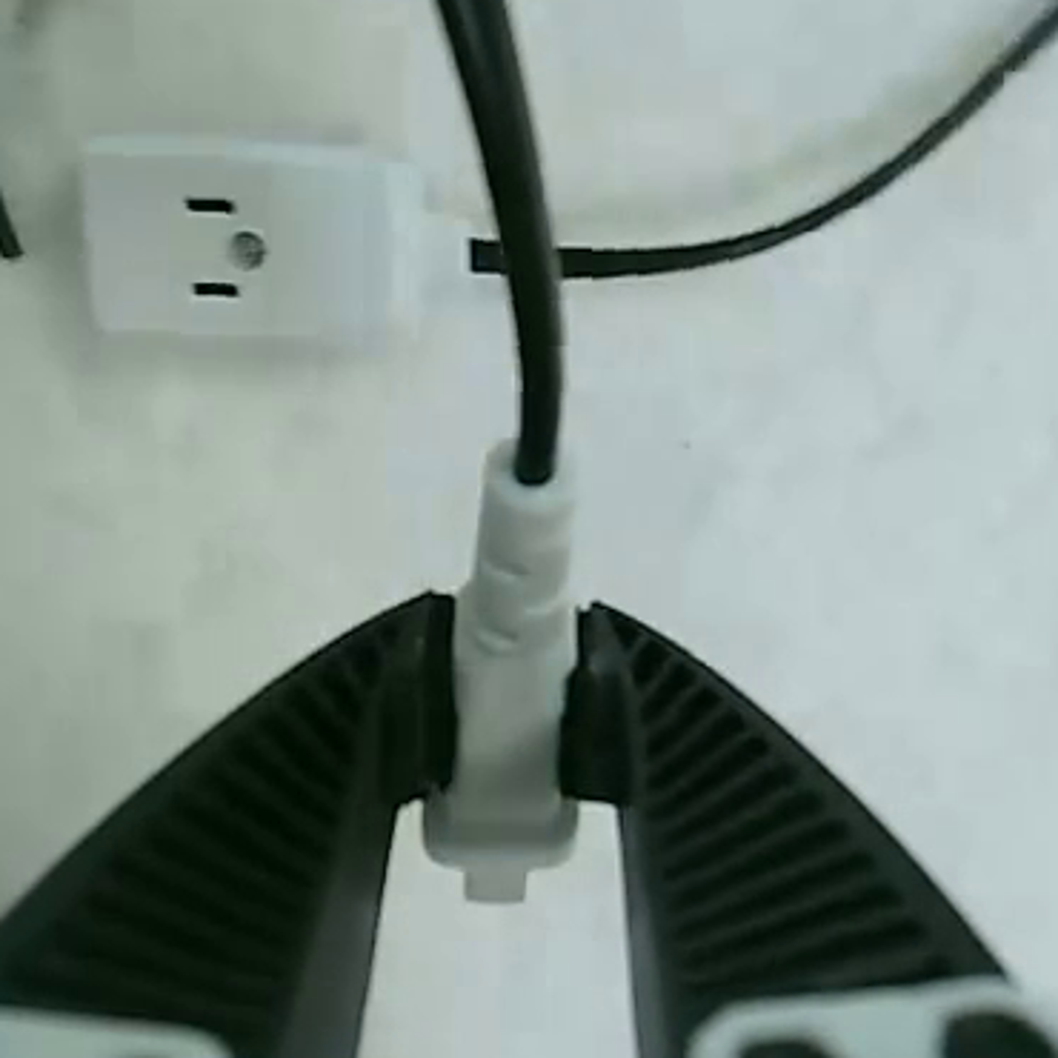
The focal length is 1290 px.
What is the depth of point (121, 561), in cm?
21.5
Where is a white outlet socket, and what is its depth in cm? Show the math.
Location: (218, 238)
Opposite edges: (86, 230), (460, 248)
Size in the image = sqrt((460 - 86)^2 + (248 - 230)^2) = 374 px
Real size: about 5.6 cm
Distance = focal length * real size / size in the image = 1290 * 5.6 / 374 = 19.3 cm
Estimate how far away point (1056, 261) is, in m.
0.21
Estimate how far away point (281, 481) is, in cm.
21.4
